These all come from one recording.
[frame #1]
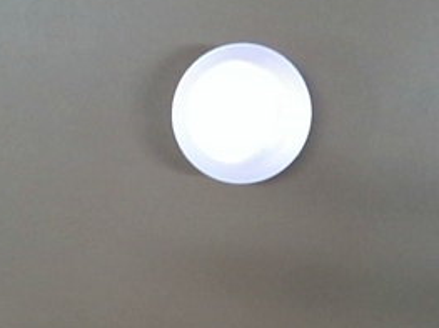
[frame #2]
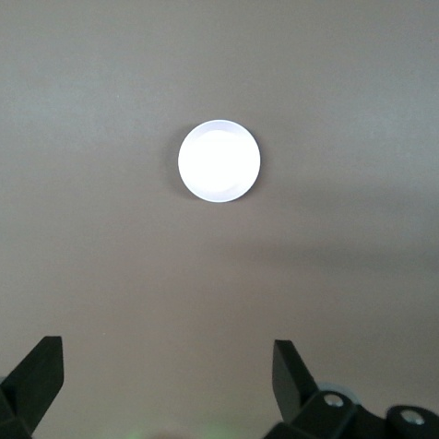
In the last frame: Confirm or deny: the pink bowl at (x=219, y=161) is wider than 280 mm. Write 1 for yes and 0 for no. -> 0
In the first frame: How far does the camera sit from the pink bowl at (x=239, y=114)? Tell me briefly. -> Looks like 596 mm.
